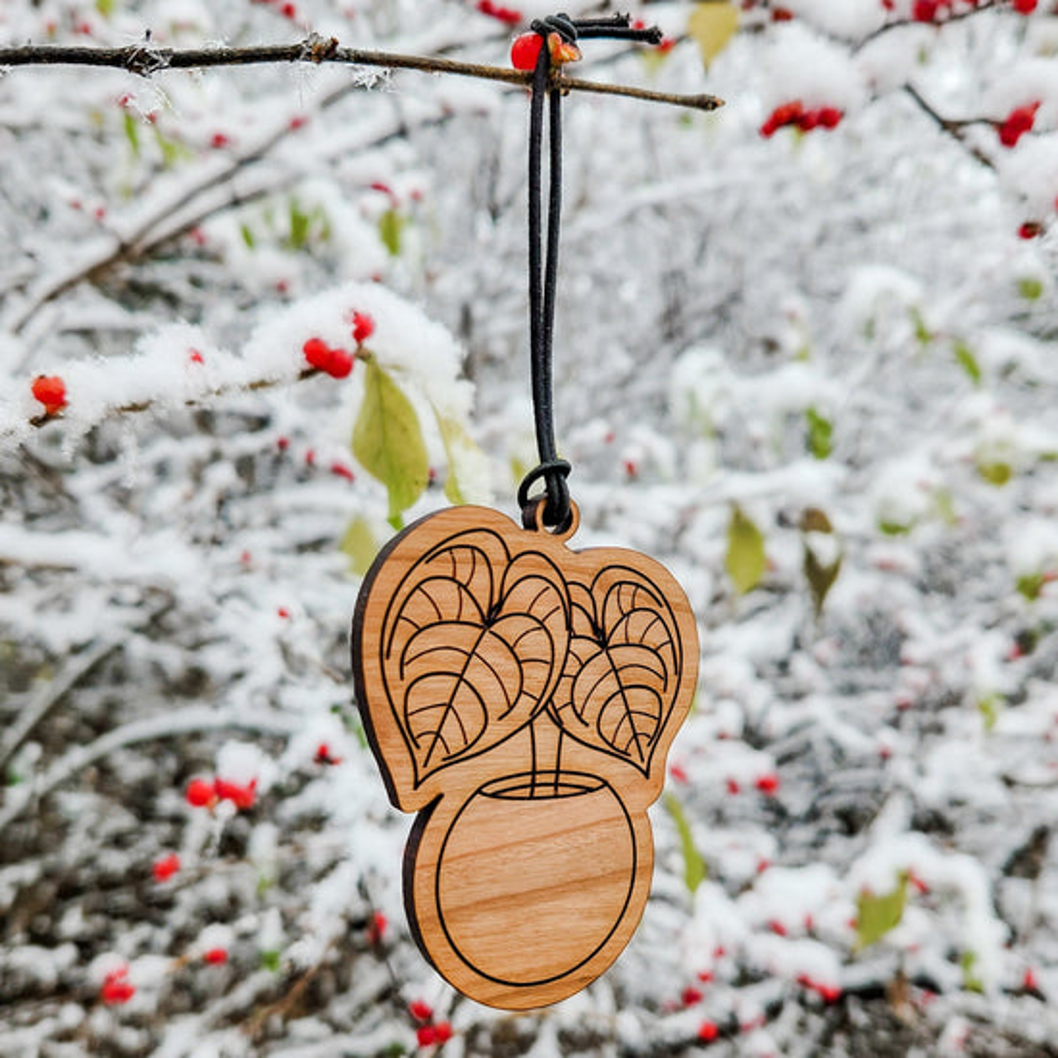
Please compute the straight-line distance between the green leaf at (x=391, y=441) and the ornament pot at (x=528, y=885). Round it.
10 cm

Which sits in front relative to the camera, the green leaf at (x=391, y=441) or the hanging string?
the hanging string

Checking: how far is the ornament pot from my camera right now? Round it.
22 cm

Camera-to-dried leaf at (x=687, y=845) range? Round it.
36 cm

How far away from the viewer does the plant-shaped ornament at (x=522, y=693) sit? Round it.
22 cm

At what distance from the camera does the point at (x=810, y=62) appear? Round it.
34 cm

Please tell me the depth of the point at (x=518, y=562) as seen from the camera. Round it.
22 cm

